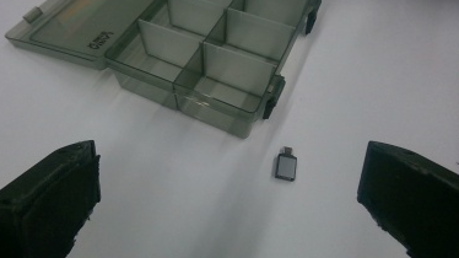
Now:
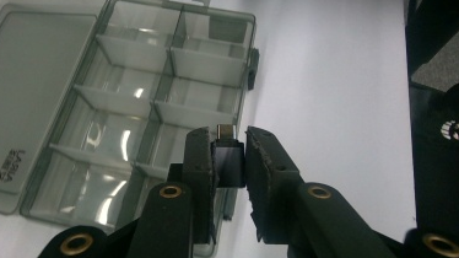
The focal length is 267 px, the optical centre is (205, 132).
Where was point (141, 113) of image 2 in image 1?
[211, 28]
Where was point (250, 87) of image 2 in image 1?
[308, 31]
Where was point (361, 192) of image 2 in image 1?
[399, 131]
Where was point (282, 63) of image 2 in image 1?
[339, 23]
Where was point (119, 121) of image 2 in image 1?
[190, 34]
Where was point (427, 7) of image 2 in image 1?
out of view
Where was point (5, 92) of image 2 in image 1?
[107, 1]
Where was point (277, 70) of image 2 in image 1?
[334, 28]
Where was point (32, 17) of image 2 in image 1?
out of view
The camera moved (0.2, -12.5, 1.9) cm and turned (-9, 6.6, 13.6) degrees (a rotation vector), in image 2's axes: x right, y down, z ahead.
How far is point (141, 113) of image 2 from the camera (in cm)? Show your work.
Match in image 1: (211, 28)
Lens distortion: small
With the camera's turn undone = (211, 28) rotated by (9, -6.6, -13.6) degrees = (147, -19)
Parallax in y = -19 - 113 = -132 px
Pixels from centre = -19 - 132 = -151 px
Depth = (focal length * move down - pixels from centre * move ahead) / parallax = (267 * (-12.5) - (-151) * 1.9) / (-132) = (-3337.5 - (-286.9)) / (-132) = -3050.6 / (-132) = 23.1 cm
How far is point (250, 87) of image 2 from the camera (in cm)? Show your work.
Match in image 1: (308, 31)
Lens distortion: small
With the camera's turn undone = (308, 31) rotated by (9, -6.6, -13.6) degrees = (249, -35)
Parallax in y = -35 - 87 = -122 px
Pixels from centre = -35 - 132 = -167 px
Depth = (focal length * move down - pixels from centre * move ahead) / parallax = (267 * (-12.5) - (-167) * 1.9) / (-122) = (-3337.5 - (-317.3)) / (-122) = -3020.2 / (-122) = 24.8 cm
